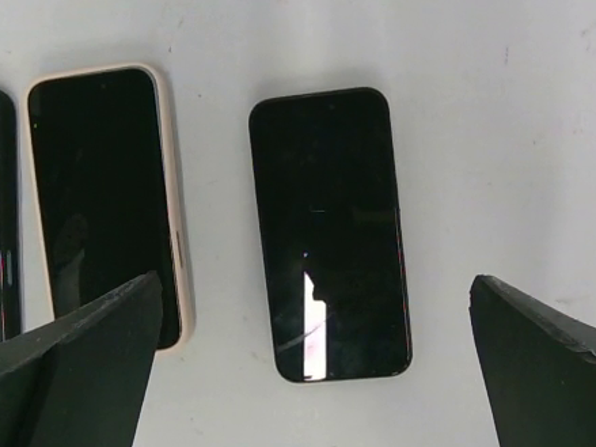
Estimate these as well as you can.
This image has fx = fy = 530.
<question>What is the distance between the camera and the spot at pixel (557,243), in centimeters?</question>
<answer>About 26.2 centimeters.</answer>
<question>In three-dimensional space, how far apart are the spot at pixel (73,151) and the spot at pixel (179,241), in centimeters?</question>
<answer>About 7.2 centimeters.</answer>
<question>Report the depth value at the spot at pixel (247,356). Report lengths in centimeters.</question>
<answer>About 28.3 centimeters.</answer>
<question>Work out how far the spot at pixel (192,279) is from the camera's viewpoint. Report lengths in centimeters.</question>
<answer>About 28.5 centimeters.</answer>
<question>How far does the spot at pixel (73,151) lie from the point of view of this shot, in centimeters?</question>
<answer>About 28.1 centimeters.</answer>
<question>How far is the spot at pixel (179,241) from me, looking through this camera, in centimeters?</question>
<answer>About 27.9 centimeters.</answer>
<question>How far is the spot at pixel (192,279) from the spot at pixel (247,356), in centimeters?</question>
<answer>About 5.1 centimeters.</answer>
